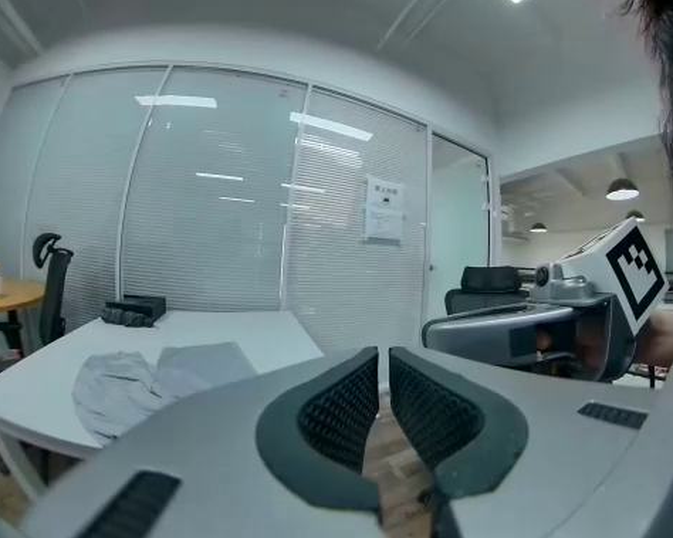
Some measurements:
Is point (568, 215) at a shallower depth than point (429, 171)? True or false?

false

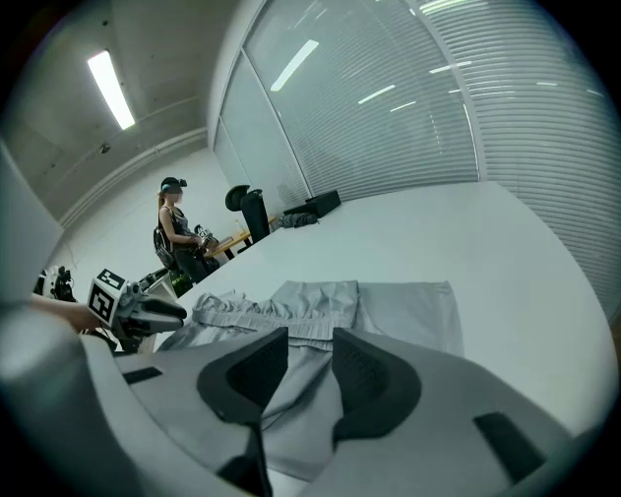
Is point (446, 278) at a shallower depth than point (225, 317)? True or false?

true

